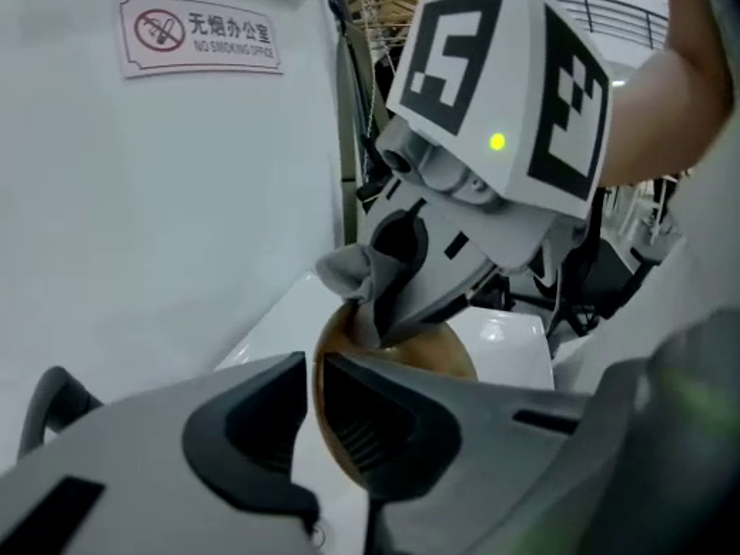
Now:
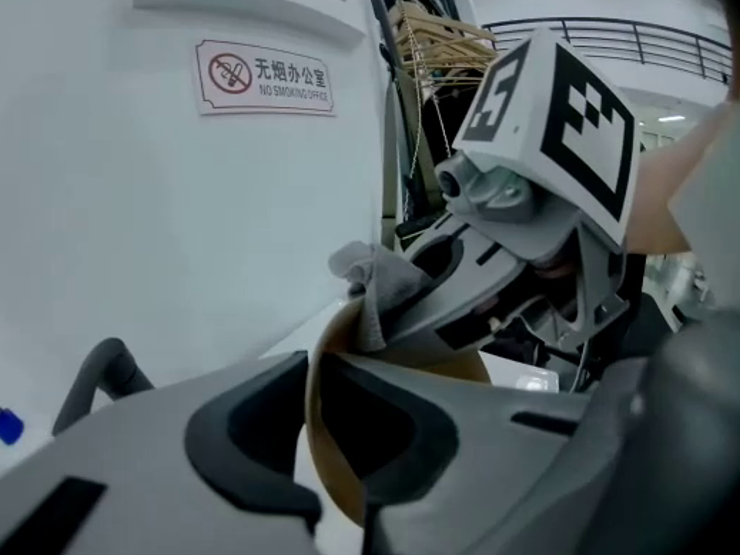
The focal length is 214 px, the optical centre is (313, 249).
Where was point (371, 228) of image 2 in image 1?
[331, 194]
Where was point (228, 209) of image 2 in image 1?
[168, 184]
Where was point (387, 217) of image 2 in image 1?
[346, 180]
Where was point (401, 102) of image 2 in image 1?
[353, 57]
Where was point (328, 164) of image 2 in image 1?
[279, 126]
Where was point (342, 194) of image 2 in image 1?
[297, 158]
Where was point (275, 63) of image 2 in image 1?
[212, 18]
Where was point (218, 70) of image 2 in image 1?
[146, 27]
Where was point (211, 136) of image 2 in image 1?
[140, 101]
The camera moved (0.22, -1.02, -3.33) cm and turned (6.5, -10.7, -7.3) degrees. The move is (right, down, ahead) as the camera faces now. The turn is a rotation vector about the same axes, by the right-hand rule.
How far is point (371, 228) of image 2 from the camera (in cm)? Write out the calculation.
In image 1: (331, 194)
Lens distortion: small
Corrected for the turn = (331, 194) rotated by (-6.5, 10.7, 7.3) degrees = (377, 223)
Shift in x = 377 − 371 = 6 px, too small to triangulate
Estimated depth ≈ 51.0 cm
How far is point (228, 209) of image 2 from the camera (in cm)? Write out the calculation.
In image 1: (168, 184)
Lens distortion: too large to triangulate
Estimated depth ≈ 28.3 cm
